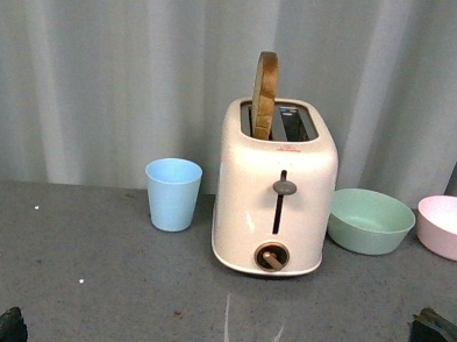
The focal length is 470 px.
[INFO] L/R of the toaster w.r.t. gripper: right
[INFO] TCP to the toaster along tool axis: 37 centimetres
